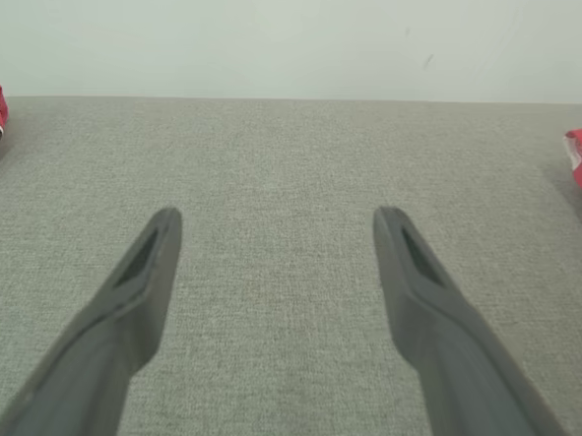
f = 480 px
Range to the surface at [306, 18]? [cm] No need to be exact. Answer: Approximately 56 cm.
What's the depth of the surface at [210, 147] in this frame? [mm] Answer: Approximately 354 mm.
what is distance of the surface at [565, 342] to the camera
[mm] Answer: Approximately 222 mm.
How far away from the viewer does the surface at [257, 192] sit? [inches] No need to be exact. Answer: Approximately 12 in.
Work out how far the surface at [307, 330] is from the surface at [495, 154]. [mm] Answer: Approximately 226 mm.
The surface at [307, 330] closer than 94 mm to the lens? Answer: Nope.
